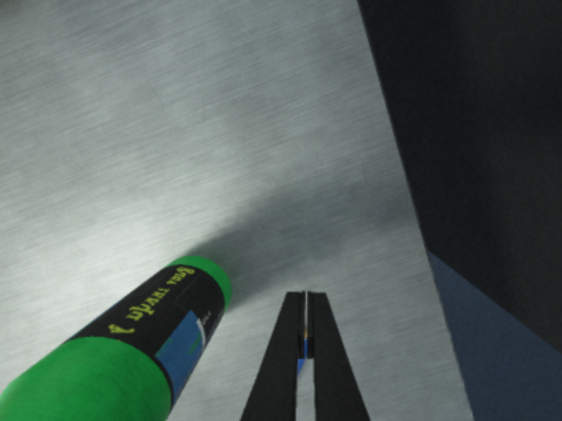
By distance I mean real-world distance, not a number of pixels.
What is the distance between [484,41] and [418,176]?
279 millimetres

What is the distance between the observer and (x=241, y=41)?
155mm

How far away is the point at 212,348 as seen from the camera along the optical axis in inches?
7.68

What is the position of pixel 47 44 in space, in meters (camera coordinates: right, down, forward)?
(-0.129, -0.092, 0.167)

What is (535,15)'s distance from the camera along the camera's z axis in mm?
174

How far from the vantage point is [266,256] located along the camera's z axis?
177 millimetres

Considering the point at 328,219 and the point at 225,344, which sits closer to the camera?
the point at 328,219

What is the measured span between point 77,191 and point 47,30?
3.52 inches

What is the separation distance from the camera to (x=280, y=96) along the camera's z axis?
0.517 feet

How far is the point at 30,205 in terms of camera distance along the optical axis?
0.188 meters

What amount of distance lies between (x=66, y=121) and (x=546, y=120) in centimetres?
33.1

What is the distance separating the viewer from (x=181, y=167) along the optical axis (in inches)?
6.77

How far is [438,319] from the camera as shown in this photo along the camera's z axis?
0.173 meters

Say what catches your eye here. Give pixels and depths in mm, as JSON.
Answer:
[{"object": "bottle", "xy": [102, 387], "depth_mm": 86}]

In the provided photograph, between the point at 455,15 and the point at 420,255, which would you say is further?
the point at 455,15

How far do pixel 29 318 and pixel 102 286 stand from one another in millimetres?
61

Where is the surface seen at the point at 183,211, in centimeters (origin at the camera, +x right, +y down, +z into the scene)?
(-6.1, 0.1, 17.7)
